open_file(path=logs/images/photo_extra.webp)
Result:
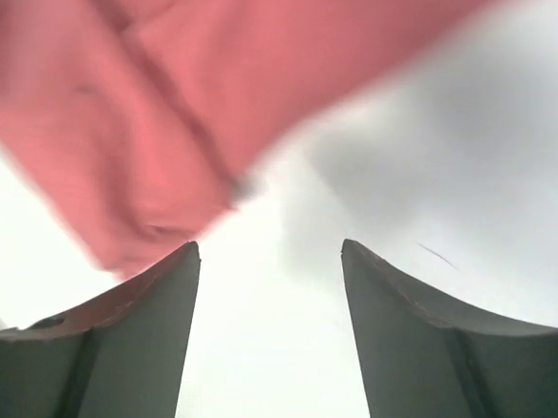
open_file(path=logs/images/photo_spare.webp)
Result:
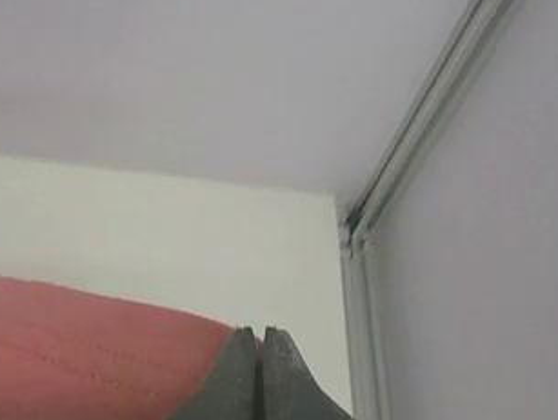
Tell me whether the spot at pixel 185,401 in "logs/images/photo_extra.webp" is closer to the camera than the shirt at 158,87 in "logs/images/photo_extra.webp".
nope
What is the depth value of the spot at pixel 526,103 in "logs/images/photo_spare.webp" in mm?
about 574 mm
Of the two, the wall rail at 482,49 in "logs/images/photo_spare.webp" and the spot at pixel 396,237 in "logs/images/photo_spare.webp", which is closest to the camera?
the wall rail at 482,49 in "logs/images/photo_spare.webp"
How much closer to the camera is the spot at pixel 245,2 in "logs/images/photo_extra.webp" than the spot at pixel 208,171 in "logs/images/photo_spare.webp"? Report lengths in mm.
587 mm
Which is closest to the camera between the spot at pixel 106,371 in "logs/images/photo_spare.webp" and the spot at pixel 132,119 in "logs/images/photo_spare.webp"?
the spot at pixel 106,371 in "logs/images/photo_spare.webp"
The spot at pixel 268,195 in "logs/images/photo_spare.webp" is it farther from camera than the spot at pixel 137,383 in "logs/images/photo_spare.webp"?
yep
